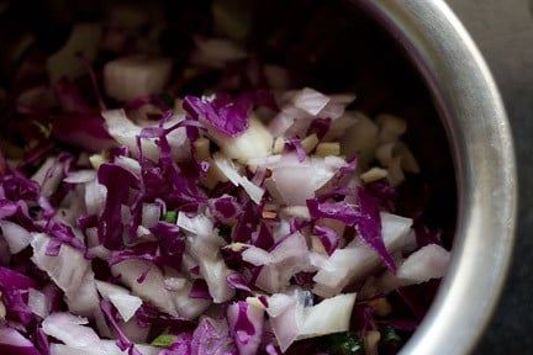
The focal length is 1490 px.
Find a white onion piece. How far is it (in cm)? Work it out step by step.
Location: (359, 257)
Edges: (315, 291), (409, 218)
Size in the image = √((409 - 315)² + (291 - 218)²) = 119 px
Physical size ≈ 2.3 cm
Depth = focal length · physical size / size in the image = 1490 · 2.3 / 119 = 28.8 cm
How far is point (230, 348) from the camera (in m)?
0.290
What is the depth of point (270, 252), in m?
0.293
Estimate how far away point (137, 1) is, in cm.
32.6
